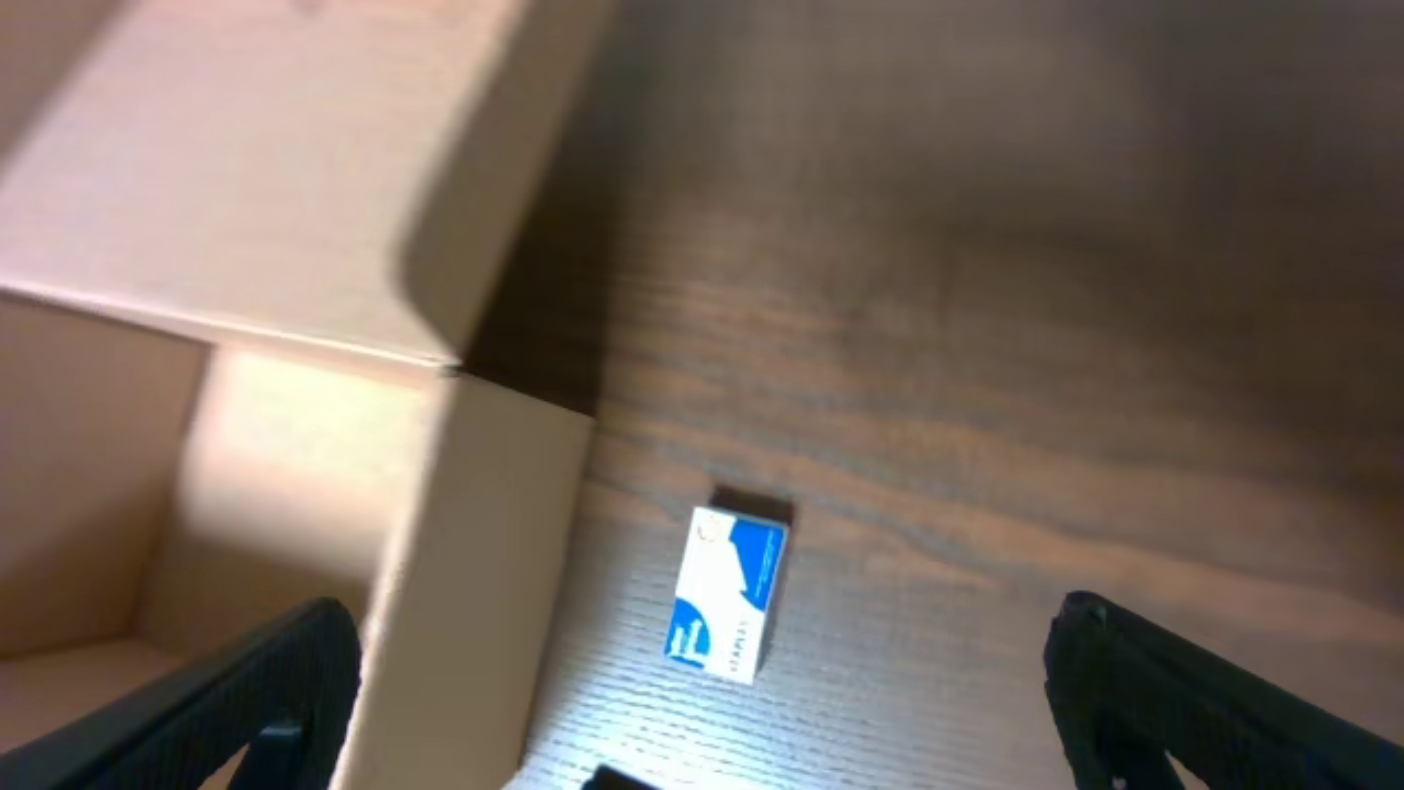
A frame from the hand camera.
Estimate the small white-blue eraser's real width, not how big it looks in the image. 1.2 inches
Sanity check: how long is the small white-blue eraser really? 2.0 inches
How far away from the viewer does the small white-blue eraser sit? 9.2 inches
